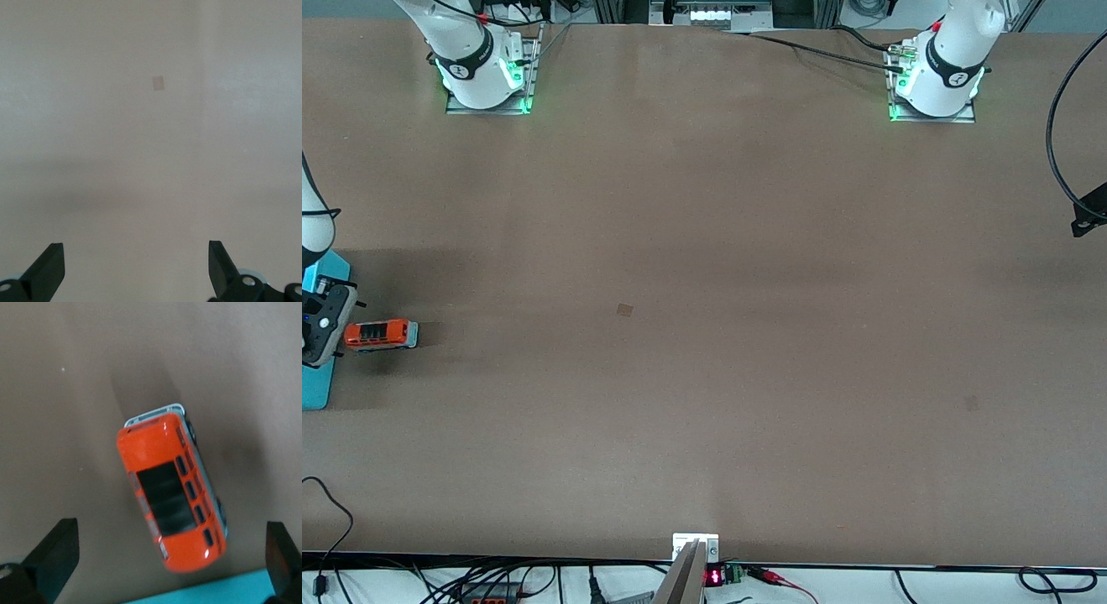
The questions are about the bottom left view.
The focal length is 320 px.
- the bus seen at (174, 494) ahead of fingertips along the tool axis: 49 mm
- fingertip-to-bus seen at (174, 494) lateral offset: left: 4 mm
